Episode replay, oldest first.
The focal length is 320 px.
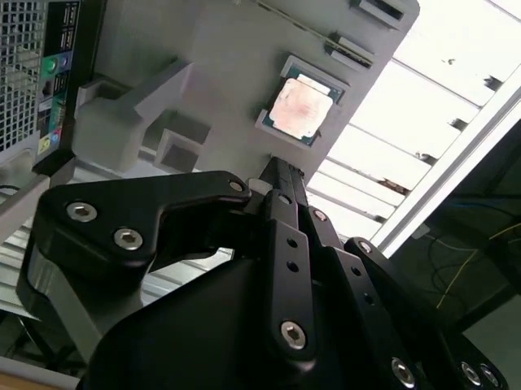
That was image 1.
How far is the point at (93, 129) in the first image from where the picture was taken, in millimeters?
~150 mm
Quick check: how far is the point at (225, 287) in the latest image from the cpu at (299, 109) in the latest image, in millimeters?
~213 mm
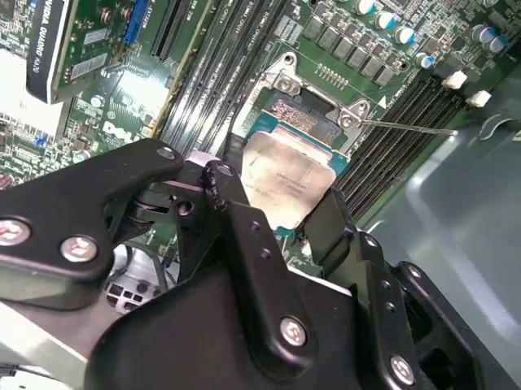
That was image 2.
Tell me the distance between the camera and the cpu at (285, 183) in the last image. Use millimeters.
~152 mm
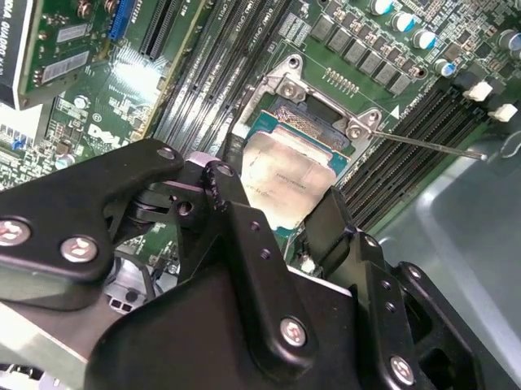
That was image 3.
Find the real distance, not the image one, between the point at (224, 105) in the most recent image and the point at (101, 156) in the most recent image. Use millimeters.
~105 mm
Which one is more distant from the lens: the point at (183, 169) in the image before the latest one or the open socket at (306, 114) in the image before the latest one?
the open socket at (306, 114) in the image before the latest one
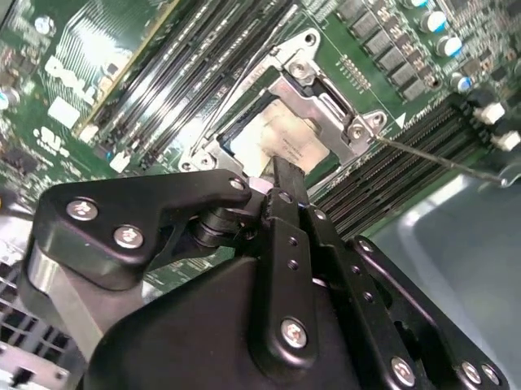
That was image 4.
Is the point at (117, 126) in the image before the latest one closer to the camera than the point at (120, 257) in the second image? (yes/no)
yes
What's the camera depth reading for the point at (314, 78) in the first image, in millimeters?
~257 mm
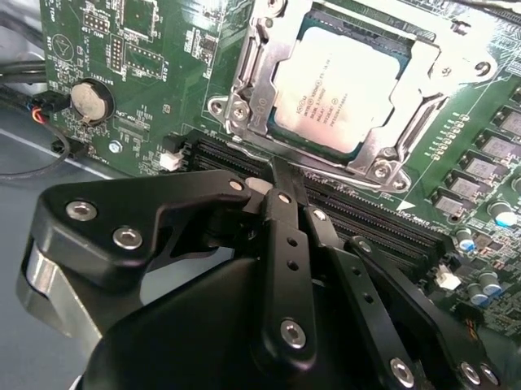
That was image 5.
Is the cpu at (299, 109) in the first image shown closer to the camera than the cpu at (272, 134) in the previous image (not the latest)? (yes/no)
no
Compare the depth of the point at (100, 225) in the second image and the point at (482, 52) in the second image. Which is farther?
the point at (482, 52) in the second image
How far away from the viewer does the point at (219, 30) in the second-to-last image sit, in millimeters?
~150 mm
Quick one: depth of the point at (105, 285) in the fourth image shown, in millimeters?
~69 mm
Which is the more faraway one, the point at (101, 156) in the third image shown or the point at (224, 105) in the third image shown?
the point at (224, 105) in the third image shown
